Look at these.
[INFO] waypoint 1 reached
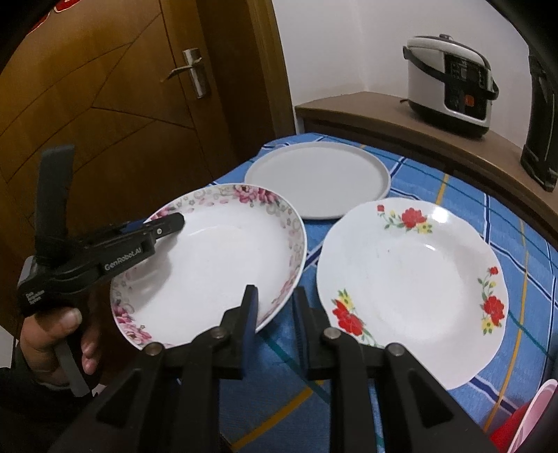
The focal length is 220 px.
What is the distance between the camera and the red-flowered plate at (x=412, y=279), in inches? 6.0 inches
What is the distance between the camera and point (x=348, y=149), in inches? 12.8 inches
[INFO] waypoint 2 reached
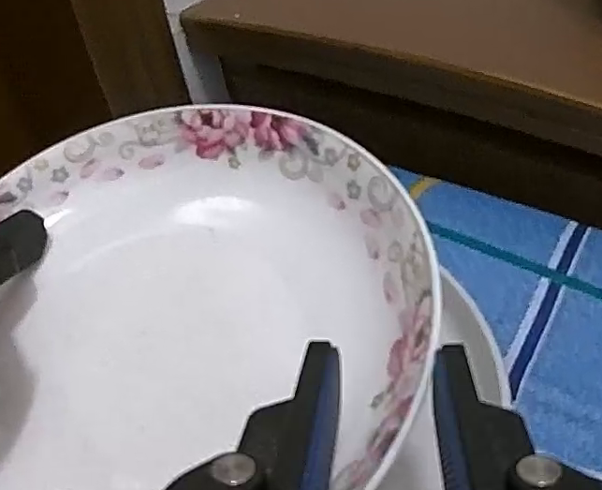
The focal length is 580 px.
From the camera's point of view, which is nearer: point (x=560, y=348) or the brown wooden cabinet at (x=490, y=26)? point (x=560, y=348)
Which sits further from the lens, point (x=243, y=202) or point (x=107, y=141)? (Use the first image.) point (x=107, y=141)
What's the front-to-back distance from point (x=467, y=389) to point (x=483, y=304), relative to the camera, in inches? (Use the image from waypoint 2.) 5.0 inches
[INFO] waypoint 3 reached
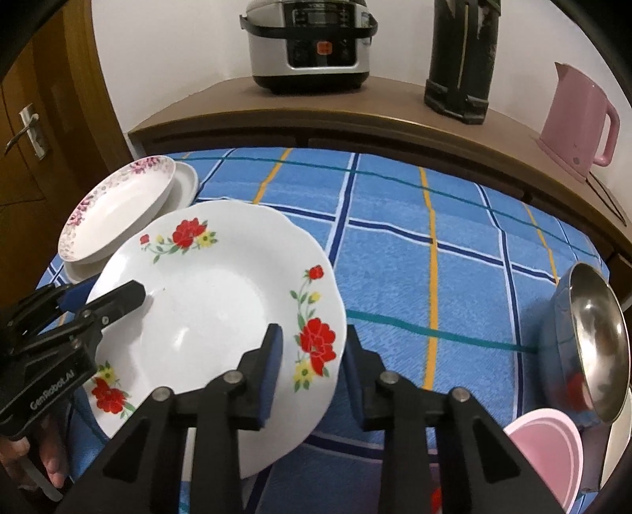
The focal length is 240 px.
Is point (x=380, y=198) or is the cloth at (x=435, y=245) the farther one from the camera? point (x=380, y=198)
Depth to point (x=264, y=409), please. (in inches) 2.9 inches
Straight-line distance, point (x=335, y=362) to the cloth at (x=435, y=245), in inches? 5.3 inches
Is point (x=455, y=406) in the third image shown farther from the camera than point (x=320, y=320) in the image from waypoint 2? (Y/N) N
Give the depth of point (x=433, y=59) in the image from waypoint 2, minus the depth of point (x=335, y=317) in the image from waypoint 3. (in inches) 6.6 inches
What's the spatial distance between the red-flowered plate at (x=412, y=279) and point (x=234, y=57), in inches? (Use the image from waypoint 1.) 22.0 inches
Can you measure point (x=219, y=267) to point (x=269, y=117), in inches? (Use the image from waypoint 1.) 15.6 inches
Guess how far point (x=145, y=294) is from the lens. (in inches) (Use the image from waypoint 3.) 5.9 inches
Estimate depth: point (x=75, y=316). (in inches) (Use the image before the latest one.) 7.4 inches
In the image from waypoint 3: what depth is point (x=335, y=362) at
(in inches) 4.1 inches
